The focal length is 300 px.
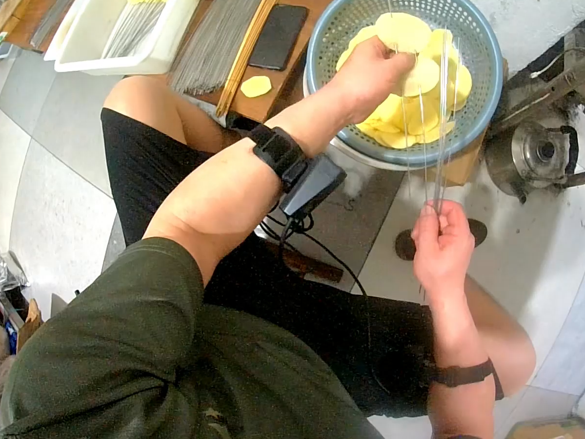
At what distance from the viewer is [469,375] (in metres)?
0.288

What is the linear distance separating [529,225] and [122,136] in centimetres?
102.9

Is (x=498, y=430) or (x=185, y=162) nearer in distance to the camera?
(x=185, y=162)

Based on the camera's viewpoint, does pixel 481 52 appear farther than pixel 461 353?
Yes

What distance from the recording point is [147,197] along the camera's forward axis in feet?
1.246

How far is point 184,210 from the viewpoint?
0.267m

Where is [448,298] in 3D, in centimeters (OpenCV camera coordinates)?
(18.2, 9.4, 30.9)

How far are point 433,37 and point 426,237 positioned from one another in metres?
0.385

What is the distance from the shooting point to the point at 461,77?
1.444 ft

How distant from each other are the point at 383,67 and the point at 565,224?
2.980 feet

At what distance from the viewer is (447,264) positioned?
0.298 meters

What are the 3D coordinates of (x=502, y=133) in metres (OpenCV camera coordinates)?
(0.527, -0.218, 0.598)

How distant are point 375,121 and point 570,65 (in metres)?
0.413

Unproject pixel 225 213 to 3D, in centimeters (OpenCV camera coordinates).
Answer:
(-6.4, -0.6, 27.9)

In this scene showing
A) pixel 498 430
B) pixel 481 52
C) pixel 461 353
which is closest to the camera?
pixel 461 353

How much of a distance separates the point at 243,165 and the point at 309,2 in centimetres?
46.3

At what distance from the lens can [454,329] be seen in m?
0.305

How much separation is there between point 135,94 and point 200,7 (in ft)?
1.185

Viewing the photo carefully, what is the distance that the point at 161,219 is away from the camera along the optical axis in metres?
0.264

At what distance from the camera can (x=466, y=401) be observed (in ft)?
0.908

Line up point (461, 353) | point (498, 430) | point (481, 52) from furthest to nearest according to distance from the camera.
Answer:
point (498, 430)
point (481, 52)
point (461, 353)

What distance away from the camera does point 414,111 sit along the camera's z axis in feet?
1.608
